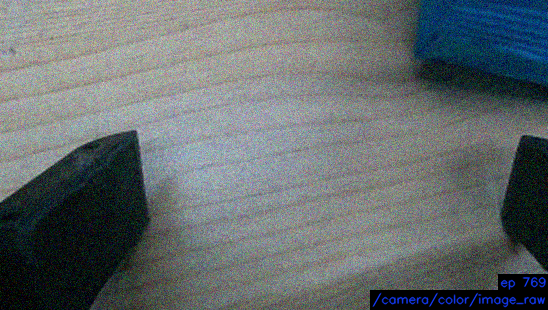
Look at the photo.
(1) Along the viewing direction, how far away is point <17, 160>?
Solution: The z-distance from the camera to point <17, 160> is 0.106 metres.
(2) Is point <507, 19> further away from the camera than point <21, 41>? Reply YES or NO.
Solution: NO
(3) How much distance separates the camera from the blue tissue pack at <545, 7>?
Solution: From the viewpoint of this photo, the blue tissue pack at <545, 7> is 0.064 metres away.
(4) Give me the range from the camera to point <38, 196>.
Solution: The z-distance from the camera to point <38, 196> is 0.061 metres.
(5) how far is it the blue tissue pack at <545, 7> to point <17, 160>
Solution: As the crow flies, the blue tissue pack at <545, 7> to point <17, 160> is 0.131 metres.
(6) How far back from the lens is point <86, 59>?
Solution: From the viewpoint of this photo, point <86, 59> is 0.118 metres away.
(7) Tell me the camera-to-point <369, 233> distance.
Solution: Relative to the camera, point <369, 233> sits at a depth of 0.094 metres.
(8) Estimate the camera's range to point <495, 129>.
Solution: The depth of point <495, 129> is 0.104 metres.
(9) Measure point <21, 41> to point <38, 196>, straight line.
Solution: The real-world distance between point <21, 41> and point <38, 196> is approximately 0.085 metres.
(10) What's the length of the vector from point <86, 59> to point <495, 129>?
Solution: Measured point to point, point <86, 59> and point <495, 129> are 0.126 metres apart.
